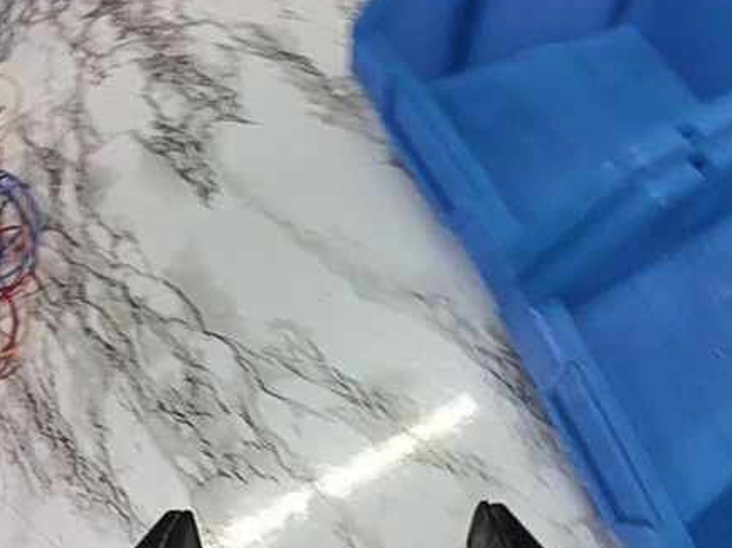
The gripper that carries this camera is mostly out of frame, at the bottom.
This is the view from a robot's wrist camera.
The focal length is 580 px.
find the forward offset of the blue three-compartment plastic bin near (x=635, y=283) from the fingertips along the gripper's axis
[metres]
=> 0.176
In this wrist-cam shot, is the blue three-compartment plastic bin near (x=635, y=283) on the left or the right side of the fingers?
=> right
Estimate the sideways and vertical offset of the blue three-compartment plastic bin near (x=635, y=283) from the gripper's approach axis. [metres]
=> right by 0.159 / down by 0.050
